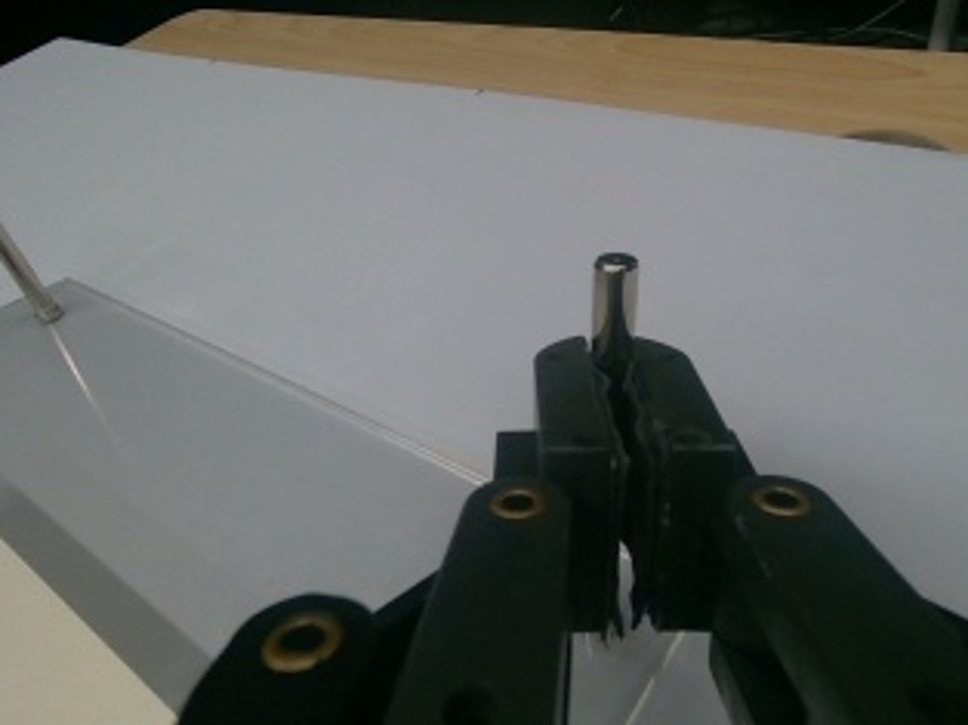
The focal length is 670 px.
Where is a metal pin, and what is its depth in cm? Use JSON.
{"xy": [615, 266], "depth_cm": 9.4}
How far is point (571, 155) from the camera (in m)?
0.232
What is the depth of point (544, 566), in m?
0.061
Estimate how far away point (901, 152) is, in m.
0.197
